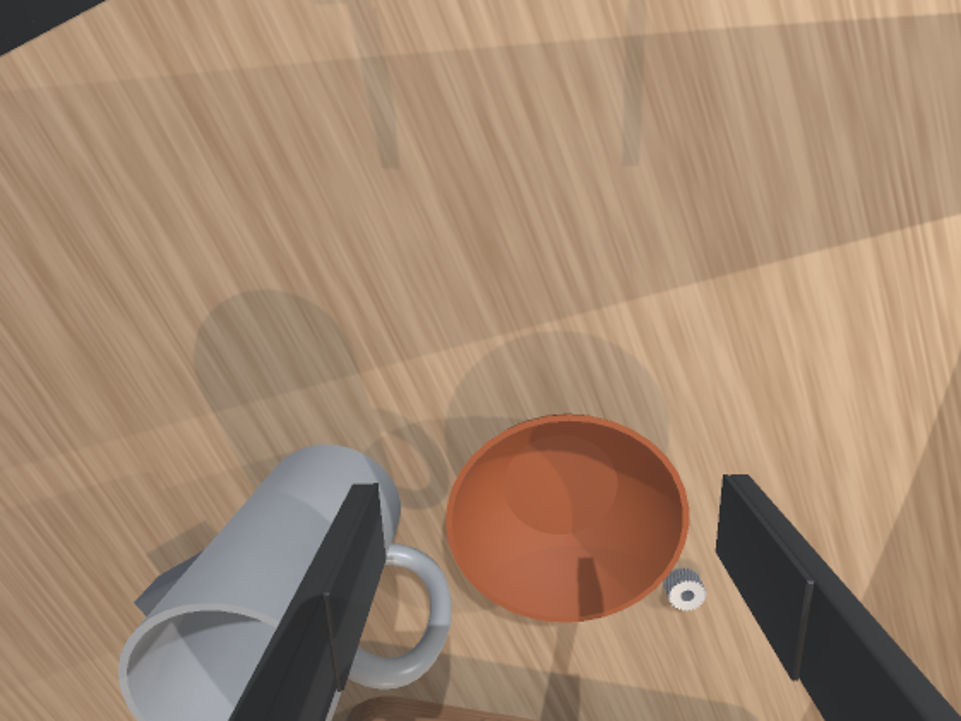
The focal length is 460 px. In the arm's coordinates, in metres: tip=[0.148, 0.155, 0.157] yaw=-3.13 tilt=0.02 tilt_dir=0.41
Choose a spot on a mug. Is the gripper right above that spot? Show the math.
Mug: pixel (261, 584)
Where the gripper would land: (532, 362)
Offset right in the picture ≈ -0.100 m
Offset up in the picture ≈ -0.047 m
Picture right, in the arm's axes = (cos(yaw), sin(yaw)) = (cos(-3.13), sin(-3.13)) = (-1.000, -0.012)
Picture up, in the arm's axes = (-sin(yaw), cos(yaw)) = (0.012, -1.000)
Move = offset right × picture right + offset up × picture up = -0.100 × (-1.000, -0.012) + (-0.047) × (0.012, -1.000) = (0.099, 0.048) m
New position = tip + move = (0.148, 0.155) + (0.099, 0.048) = (0.247, 0.203) m
Distance to move = √(0.099² + 0.048²) = 0.110 m
Lined up (within 0.02 m)? 0.110 ≥ 0.02, so no
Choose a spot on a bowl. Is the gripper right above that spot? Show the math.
Bowl: pixel (567, 518)
Where the gripper would land: (532, 362)
Offset right in the picture ≈ 0.018 m
Offset up in the picture ≈ -0.089 m
Picture right, in the arm's axes = (cos(yaw), sin(yaw)) = (cos(-3.13), sin(-3.13)) = (-1.000, -0.012)
Picture up, in the arm's axes = (-sin(yaw), cos(yaw)) = (0.012, -1.000)
Move = offset right × picture right + offset up × picture up = 0.018 × (-1.000, -0.012) + (-0.089) × (0.012, -1.000) = (-0.019, 0.089) m
New position = tip + move = (0.148, 0.155) + (-0.019, 0.089) = (0.129, 0.244) m
Distance to move = √((-0.019)² + 0.089²) = 0.091 m
Lined up (within 0.02 m)? 0.091 ≥ 0.02, so no
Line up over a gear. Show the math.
Gear: pixel (684, 589)
Where the gripper would land: (532, 362)
Offset right in the picture ≈ 0.082 m
Offset up in the picture ≈ -0.133 m
Picture right, in the arm's axes = (cos(yaw), sin(yaw)) = (cos(-3.13), sin(-3.13)) = (-1.000, -0.012)
Picture up, in the arm's axes = (-sin(yaw), cos(yaw)) = (0.012, -1.000)
Move = offset right × picture right + offset up × picture up = 0.082 × (-1.000, -0.012) + (-0.133) × (0.012, -1.000) = (-0.084, 0.132) m
New position = tip + move = (0.148, 0.155) + (-0.084, 0.132) = (0.064, 0.287) m
Distance to move = √((-0.084)² + 0.132²) = 0.156 m
Lined up to begin with (within 0.02 m)? 0.156 ≥ 0.02, so no
